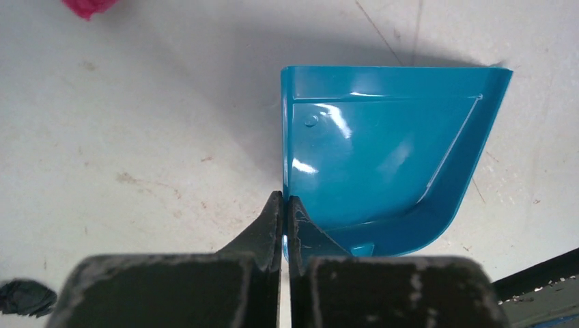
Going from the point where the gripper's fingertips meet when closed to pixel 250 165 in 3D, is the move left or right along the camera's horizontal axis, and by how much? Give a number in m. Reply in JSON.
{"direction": "left", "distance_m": 0.024}

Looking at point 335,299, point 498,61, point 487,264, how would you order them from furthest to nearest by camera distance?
point 487,264 → point 498,61 → point 335,299

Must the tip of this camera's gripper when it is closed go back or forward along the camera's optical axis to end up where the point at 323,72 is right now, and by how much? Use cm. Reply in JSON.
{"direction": "back", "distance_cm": 2.0}

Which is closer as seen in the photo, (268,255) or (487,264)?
(268,255)

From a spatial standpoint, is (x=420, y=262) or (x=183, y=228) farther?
(x=183, y=228)

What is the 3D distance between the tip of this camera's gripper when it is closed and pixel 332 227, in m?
0.06

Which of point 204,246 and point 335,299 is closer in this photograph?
point 335,299

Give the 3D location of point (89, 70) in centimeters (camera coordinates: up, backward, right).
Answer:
(4.9, -15.1, -10.5)

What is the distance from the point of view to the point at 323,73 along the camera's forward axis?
0.427ft

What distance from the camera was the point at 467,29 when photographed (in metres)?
0.14

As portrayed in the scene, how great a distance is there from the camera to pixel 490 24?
0.465 feet

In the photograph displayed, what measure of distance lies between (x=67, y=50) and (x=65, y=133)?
0.05 m

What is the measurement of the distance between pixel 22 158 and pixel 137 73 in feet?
0.33

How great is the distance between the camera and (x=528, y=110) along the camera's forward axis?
0.17m

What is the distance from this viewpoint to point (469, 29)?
0.14 m

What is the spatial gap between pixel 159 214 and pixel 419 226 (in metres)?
0.18

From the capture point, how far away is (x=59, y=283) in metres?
0.25

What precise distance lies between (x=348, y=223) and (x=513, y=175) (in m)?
0.11

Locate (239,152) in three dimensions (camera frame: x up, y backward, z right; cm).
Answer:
(0.8, -17.9, -3.1)

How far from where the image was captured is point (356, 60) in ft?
0.49

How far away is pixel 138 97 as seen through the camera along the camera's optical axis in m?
0.16

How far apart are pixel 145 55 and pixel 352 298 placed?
0.16m

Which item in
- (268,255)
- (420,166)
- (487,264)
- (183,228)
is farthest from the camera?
(487,264)

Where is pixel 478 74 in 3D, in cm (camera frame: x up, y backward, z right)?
(4.7, -15.1, 9.8)

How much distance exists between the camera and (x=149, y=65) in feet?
0.49

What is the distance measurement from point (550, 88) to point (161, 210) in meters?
0.25

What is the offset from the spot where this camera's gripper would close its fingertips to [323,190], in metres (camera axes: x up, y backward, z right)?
(0.002, -0.024, 0.020)
